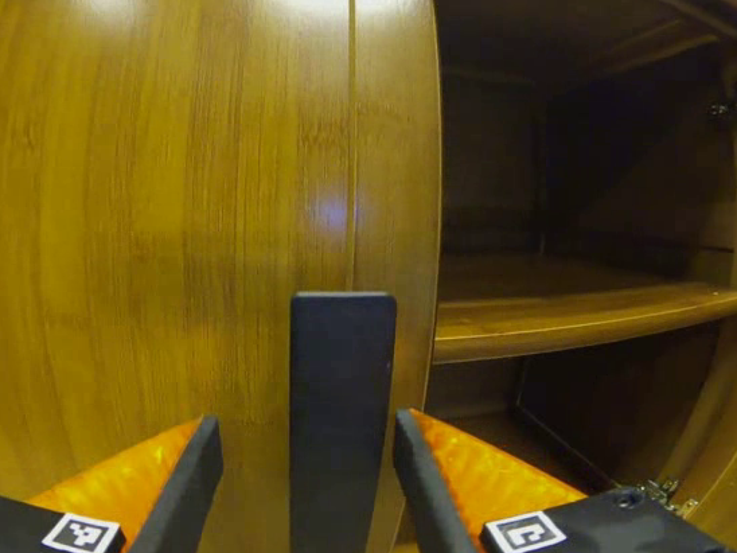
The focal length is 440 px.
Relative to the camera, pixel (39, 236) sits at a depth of 5 in.
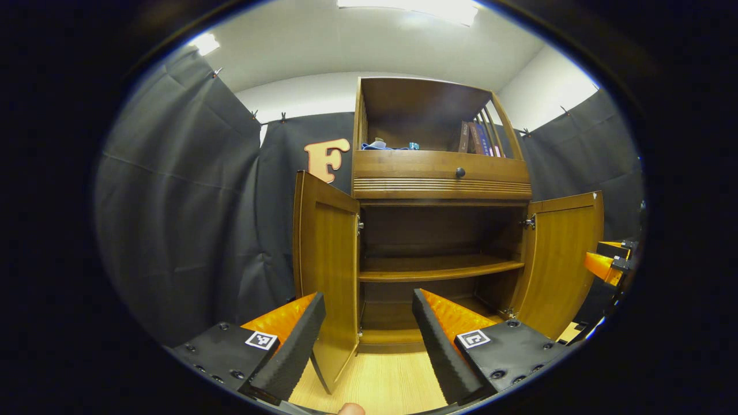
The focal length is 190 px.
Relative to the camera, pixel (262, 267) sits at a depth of 33 in.
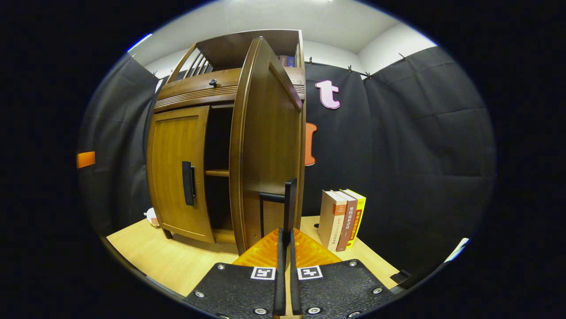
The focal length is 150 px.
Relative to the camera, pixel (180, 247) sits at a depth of 14 in.
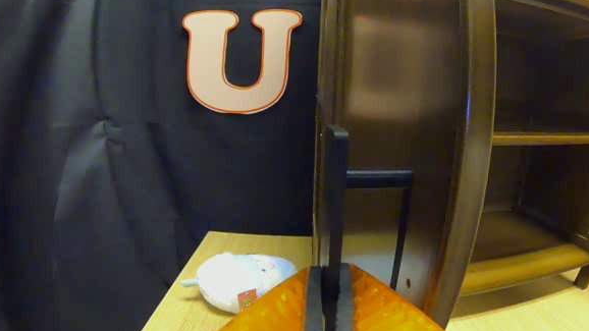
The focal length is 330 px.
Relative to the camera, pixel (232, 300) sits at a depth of 20 in.
